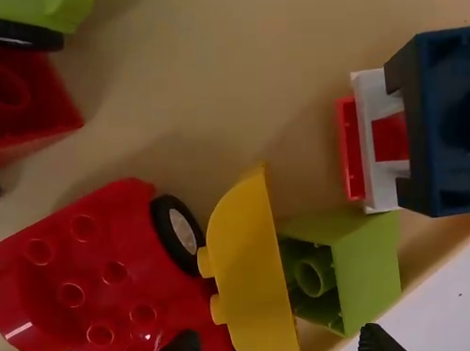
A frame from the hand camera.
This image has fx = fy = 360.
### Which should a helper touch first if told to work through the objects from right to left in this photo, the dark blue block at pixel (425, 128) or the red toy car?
The dark blue block.

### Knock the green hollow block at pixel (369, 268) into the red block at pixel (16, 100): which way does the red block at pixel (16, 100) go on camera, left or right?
Left.

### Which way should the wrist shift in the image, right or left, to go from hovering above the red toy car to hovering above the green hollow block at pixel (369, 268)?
Right.

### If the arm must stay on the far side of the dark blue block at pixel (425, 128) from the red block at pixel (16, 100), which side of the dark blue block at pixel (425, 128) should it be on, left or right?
Right.

